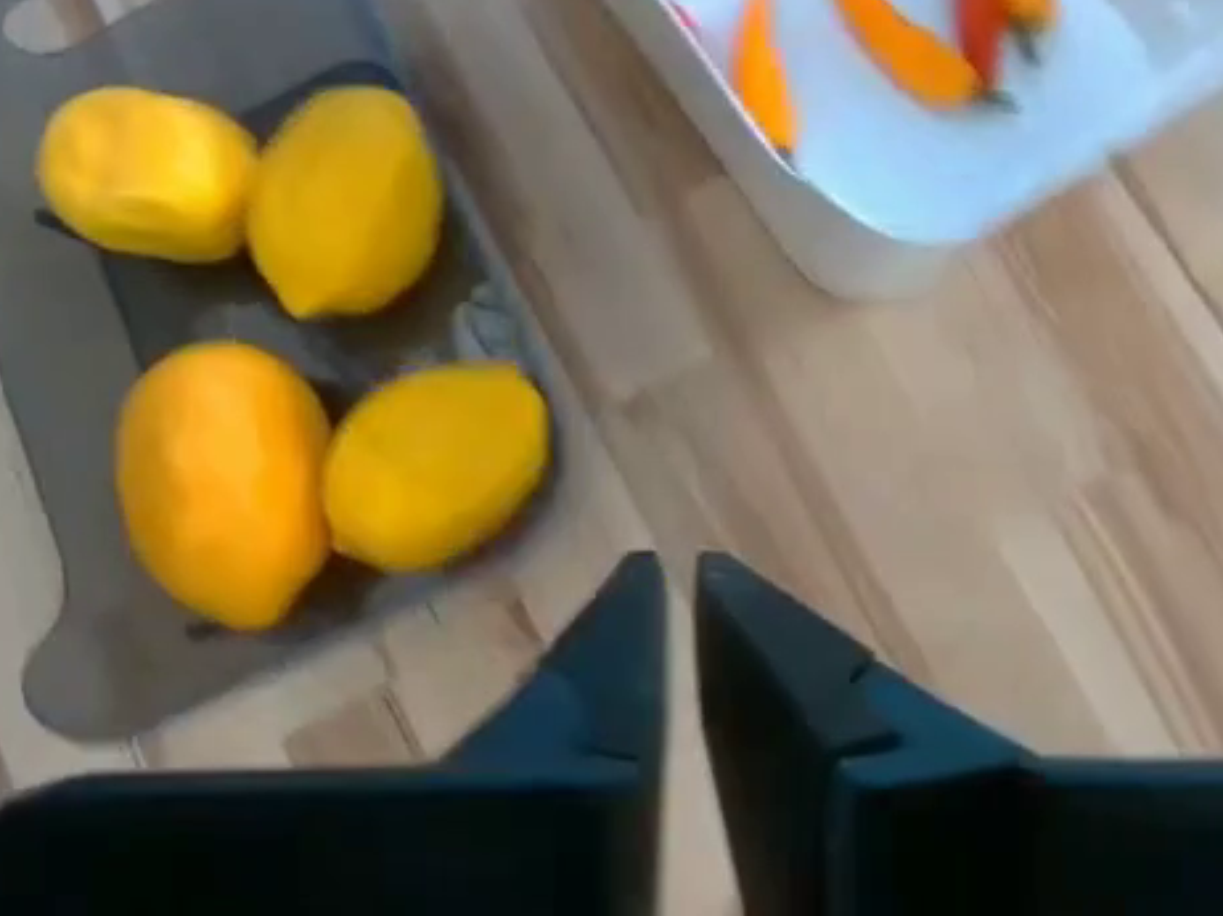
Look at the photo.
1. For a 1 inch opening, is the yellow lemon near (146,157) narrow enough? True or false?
False.
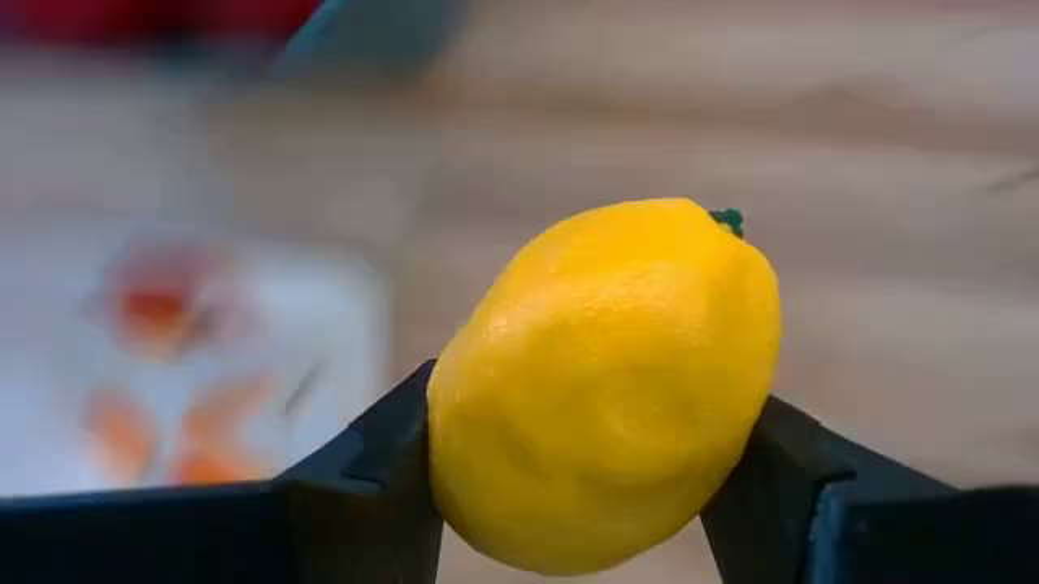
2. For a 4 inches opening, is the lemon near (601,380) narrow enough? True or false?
True.
